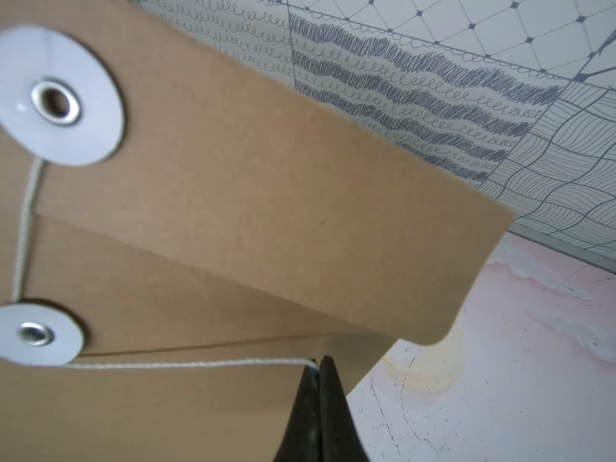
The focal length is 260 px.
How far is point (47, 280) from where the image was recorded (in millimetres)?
72

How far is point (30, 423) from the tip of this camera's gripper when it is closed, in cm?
12.3

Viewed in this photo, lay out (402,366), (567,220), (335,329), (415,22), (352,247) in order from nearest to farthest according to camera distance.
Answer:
(352,247) → (335,329) → (415,22) → (402,366) → (567,220)

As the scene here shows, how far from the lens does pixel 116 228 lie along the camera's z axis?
0.210ft

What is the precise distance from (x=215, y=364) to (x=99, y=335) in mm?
37

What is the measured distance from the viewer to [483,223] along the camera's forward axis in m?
0.068

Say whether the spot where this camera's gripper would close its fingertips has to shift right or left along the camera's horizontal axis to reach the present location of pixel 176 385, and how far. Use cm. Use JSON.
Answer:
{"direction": "left", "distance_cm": 5.4}

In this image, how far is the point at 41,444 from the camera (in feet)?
0.407

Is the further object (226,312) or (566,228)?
(566,228)

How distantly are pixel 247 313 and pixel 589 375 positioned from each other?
0.600 meters

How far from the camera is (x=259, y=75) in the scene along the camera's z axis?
0.173 feet

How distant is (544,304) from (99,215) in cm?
62.6

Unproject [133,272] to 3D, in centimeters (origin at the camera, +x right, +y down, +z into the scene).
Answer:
(-4.9, 1.1, 7.4)

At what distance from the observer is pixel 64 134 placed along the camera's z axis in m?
0.055

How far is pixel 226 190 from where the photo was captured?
0.061 metres

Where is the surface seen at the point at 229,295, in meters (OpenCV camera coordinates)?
(-0.024, 0.018, 0.080)

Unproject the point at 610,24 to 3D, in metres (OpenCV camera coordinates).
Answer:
(0.325, -0.206, 0.262)

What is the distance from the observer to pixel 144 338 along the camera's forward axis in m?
0.087

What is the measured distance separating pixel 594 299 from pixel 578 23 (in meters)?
0.431

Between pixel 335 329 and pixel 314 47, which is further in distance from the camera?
pixel 314 47

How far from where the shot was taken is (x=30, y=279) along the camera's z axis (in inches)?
2.80

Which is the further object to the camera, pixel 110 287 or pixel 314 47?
pixel 314 47

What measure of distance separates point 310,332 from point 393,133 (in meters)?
0.494

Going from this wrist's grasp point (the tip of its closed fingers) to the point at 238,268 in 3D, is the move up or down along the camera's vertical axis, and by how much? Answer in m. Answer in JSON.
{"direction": "up", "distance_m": 0.040}

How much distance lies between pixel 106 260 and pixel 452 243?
9.4 cm

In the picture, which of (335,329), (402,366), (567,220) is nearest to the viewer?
(335,329)

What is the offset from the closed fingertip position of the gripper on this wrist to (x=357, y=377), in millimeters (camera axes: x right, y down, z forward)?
(17, 9, 14)
